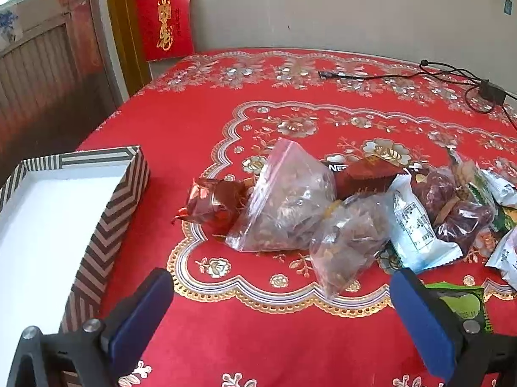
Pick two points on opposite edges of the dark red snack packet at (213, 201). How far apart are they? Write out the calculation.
Actual size ≈ 3.7 cm
Endpoints: (202, 226), (224, 180)
Apparent size = √((224 − 202)² + (226 − 180)²) = 51 px
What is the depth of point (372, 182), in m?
0.16
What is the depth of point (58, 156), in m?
0.22
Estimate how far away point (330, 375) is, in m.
0.12
